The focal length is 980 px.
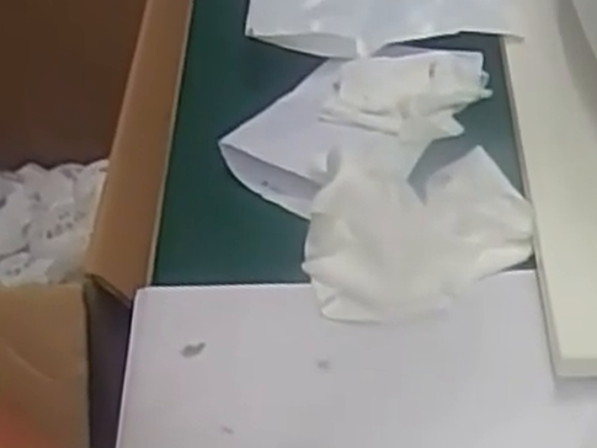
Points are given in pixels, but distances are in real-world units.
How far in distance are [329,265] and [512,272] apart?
0.102m

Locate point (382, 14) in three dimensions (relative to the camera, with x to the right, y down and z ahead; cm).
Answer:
(5.6, -14.0, 65.6)

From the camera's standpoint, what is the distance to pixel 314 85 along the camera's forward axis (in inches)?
25.32

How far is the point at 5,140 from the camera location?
0.867 meters

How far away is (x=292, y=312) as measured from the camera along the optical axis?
1.749 ft

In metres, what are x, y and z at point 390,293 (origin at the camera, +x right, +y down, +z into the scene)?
(0.051, 0.038, 0.535)

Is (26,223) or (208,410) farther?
(26,223)

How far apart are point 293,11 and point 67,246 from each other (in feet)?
0.866

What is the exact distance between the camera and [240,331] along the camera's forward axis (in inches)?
20.81

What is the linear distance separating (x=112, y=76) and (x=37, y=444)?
0.467 metres

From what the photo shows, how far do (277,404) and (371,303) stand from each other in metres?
0.077

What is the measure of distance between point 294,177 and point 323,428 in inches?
6.43

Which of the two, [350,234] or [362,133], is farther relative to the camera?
[362,133]

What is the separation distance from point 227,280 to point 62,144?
33.6 centimetres

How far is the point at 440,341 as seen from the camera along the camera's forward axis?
51.6 cm

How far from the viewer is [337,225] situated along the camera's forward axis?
0.544m

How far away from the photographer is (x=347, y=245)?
54.3cm

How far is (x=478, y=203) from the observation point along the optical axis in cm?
55.1

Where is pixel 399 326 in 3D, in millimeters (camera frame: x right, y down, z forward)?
(54, 55, 525)

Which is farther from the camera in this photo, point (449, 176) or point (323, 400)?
point (449, 176)

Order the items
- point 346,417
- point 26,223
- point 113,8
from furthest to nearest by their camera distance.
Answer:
point 26,223, point 113,8, point 346,417

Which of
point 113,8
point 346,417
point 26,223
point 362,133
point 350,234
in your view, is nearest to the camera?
point 346,417

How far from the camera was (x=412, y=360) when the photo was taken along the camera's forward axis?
0.510 metres
